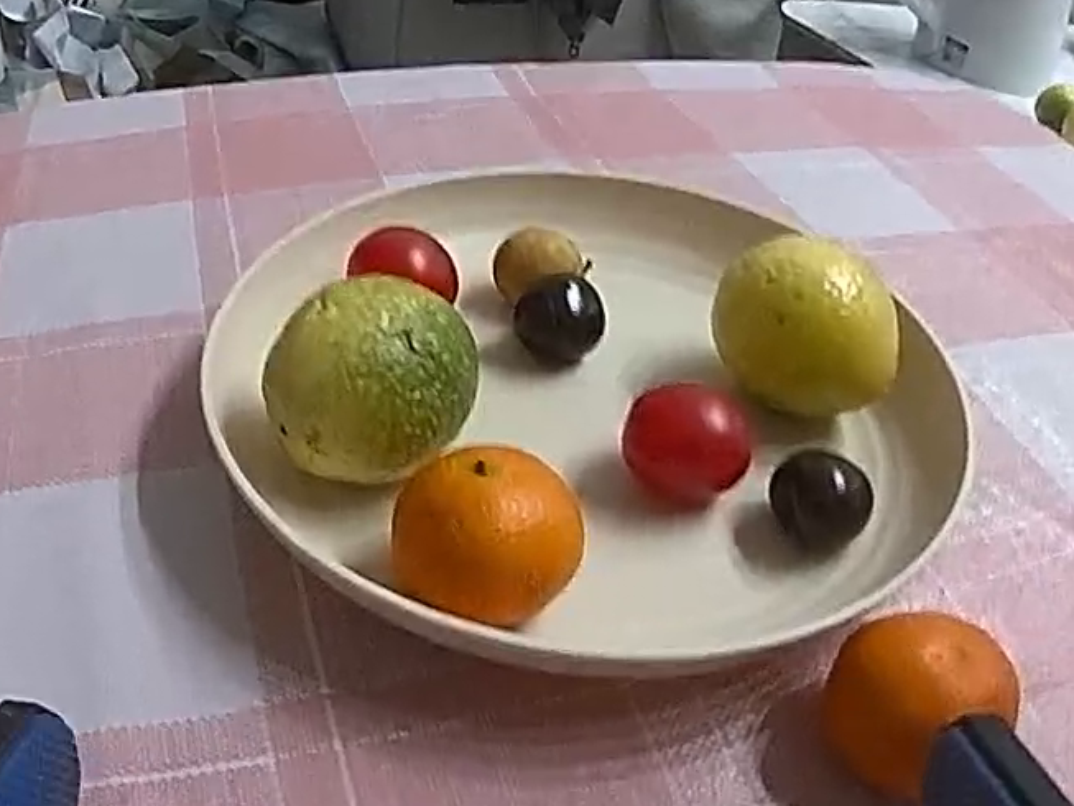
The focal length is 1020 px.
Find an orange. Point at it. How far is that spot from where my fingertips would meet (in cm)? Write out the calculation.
Where the fingertips would meet: at (494, 682), depth ~ 13.1 cm
Orange: at (484, 535), depth ~ 19.3 cm
Ahead = object depth - fingertip depth = 19.3 - 13.1 = 6.2 cm
Right of the fingertips ~ -0.2 cm
Down from the fingertips ~ -1.2 cm
Distance = sqrt(ahead**2 + right**2 + down**2) = sqrt(6.2**2 + (-0.2)**2 + (-1.2)**2) = 6.3 cm
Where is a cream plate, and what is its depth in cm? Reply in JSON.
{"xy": [666, 594], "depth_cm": 22.2}
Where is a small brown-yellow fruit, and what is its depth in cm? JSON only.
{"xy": [538, 252], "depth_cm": 29.4}
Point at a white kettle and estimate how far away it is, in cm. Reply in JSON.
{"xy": [995, 0], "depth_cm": 76.0}
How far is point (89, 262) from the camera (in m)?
0.323
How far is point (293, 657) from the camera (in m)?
0.206
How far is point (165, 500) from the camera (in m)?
0.240
